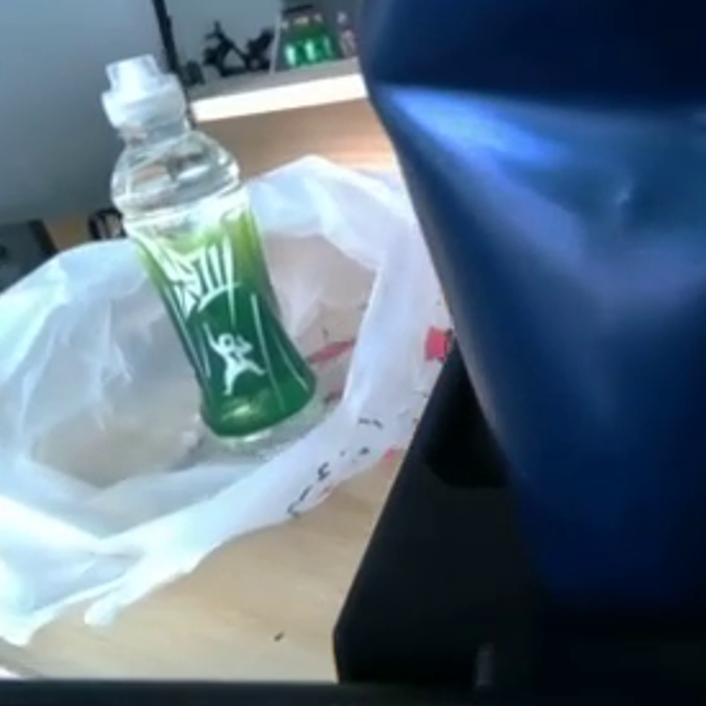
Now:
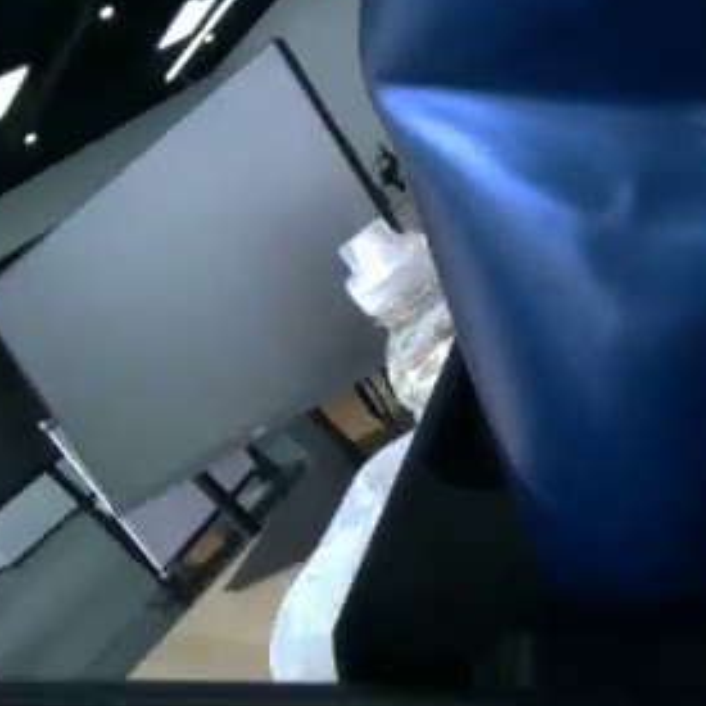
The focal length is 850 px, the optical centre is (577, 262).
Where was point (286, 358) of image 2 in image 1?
[26, 164]
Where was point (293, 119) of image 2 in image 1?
out of view
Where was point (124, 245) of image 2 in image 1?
out of view
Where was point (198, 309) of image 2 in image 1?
out of view
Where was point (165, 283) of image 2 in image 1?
out of view
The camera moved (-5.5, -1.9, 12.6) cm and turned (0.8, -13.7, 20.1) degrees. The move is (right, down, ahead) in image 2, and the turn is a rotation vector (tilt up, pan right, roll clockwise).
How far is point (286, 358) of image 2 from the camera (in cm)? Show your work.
Same point in image 1: (26, 164)
Lens distortion: small
Corrected for the turn = (26, 164) rotated by (-0.8, 13.7, -20.1) degrees = (279, 327)
Disparity in y = 327 − 358 = -31 px
Pixels from centre = 327 − 262 = 65 px
Depth = (focal length × move down − pixels from centre × move ahead) ÷ disparity = (850 × (-1.9) − 65 × 12.6) ÷ (-31) = (-1615 − 819) ÷ (-31) = -2434 ÷ (-31) = 78.5 cm
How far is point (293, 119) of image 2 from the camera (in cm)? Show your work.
Same point in image 1: out of view, so can't triangulate
Estimated depth ≈ 69.5 cm
